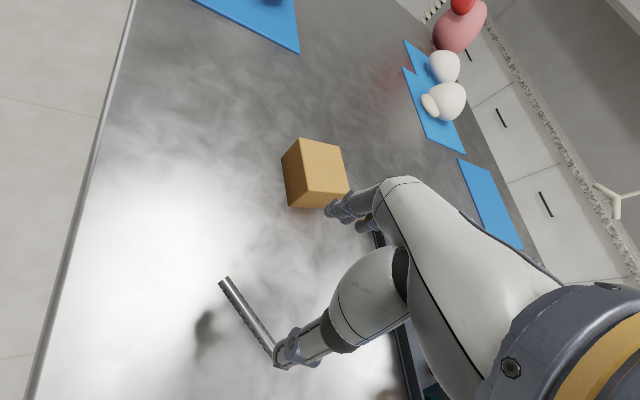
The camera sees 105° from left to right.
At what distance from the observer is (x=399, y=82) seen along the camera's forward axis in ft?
3.111

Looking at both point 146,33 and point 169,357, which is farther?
point 146,33

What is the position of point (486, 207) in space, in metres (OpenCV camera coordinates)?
(0.625, 0.028, 0.926)

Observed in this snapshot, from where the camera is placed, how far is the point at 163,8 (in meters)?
0.450

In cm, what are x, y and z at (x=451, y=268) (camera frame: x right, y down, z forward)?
(3.9, 2.1, 7.4)

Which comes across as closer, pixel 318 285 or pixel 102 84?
pixel 318 285

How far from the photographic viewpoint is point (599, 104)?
10.067 feet

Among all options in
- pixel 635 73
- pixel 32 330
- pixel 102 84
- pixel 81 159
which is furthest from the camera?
pixel 635 73

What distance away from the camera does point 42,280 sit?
811mm

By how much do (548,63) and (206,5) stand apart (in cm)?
488.4

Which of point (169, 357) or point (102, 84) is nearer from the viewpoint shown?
point (169, 357)

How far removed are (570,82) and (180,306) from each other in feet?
16.244

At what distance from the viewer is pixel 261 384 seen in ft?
1.007

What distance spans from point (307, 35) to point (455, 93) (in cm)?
58.3

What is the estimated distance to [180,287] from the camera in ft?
0.982

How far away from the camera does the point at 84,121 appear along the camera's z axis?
1.054 meters

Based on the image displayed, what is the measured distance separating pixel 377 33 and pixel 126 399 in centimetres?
125.6

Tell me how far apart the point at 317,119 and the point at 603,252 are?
3.020m

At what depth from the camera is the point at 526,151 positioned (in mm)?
2699

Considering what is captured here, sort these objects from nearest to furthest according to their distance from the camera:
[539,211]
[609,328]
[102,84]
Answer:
[609,328]
[102,84]
[539,211]

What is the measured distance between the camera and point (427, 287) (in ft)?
0.250

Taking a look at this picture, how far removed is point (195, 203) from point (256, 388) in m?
0.250

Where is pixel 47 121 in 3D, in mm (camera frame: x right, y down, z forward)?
(-1086, -313, 983)
